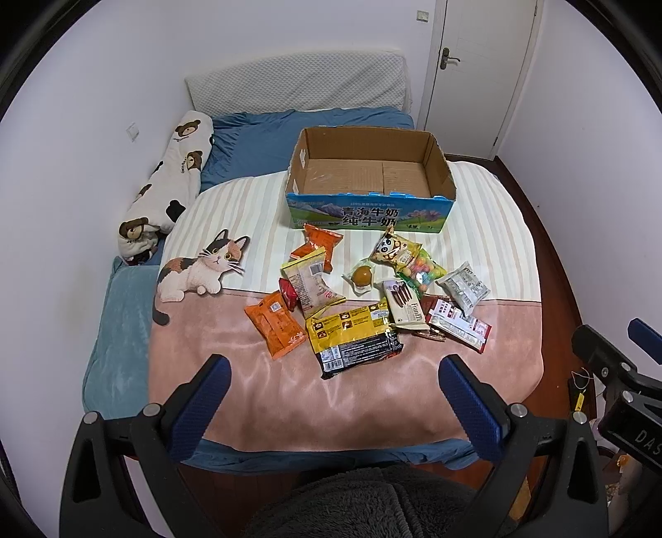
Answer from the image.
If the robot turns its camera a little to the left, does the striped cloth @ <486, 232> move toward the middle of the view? no
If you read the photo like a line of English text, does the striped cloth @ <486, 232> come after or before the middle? after
